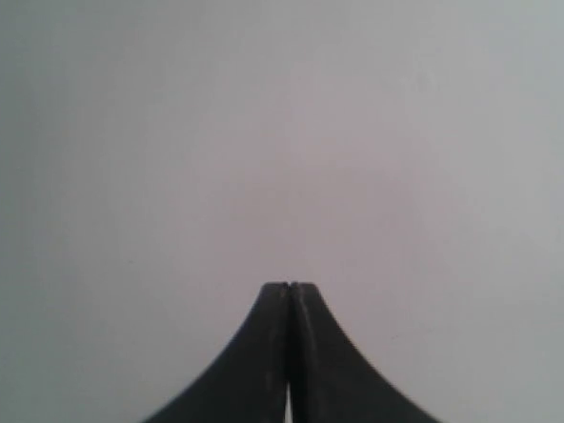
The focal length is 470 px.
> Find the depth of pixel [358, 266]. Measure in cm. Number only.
56.0
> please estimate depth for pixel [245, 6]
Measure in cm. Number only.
57.5
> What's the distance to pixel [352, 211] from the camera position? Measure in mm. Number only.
564
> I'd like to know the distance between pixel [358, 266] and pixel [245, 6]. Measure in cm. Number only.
34.8
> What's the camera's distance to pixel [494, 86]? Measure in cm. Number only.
57.5
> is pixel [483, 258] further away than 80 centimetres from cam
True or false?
false
